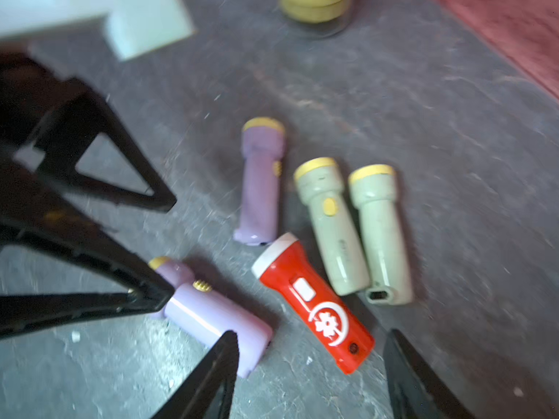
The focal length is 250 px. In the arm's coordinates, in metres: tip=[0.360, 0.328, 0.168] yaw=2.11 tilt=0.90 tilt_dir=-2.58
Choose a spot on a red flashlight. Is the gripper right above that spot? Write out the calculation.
Red flashlight: at (283, 270)
Where the gripper would land: (313, 338)
Offset right in the image ≈ -0.024 m
Offset up in the image ≈ 0.048 m
Image right, in the arm's axes = (cos(yaw), sin(yaw)) = (cos(2.11), sin(2.11)) = (-0.513, 0.858)
Image up, in the arm's axes = (-sin(yaw), cos(yaw)) = (-0.858, -0.513)
Move = offset right · image right + offset up · image up = -0.024 · (-0.513, 0.858) + 0.048 · (-0.858, -0.513) = (-0.029, -0.045) m
Goal = tip + move = (0.360, 0.328) + (-0.029, -0.045) = (0.331, 0.283) m
Length of the move = √((-0.029)² + (-0.045)²) = 0.054 m
Lined up (within 0.02 m)? 0.054 ≥ 0.02, so no
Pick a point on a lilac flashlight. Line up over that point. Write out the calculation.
Lilac flashlight: at (264, 131)
Where the gripper would land: (313, 338)
Offset right in the image ≈ -0.048 m
Offset up in the image ≈ 0.178 m
Image right, in the arm's axes = (cos(yaw), sin(yaw)) = (cos(2.11), sin(2.11)) = (-0.513, 0.858)
Image up, in the arm's axes = (-sin(yaw), cos(yaw)) = (-0.858, -0.513)
Move = offset right · image right + offset up · image up = -0.048 · (-0.513, 0.858) + 0.178 · (-0.858, -0.513) = (-0.128, -0.132) m
Goal = tip + move = (0.360, 0.328) + (-0.128, -0.132) = (0.232, 0.196) m
Length of the move = √((-0.128)² + (-0.132)²) = 0.184 m
Lined up before the move (within 0.02 m)? 0.184 ≥ 0.02, so no
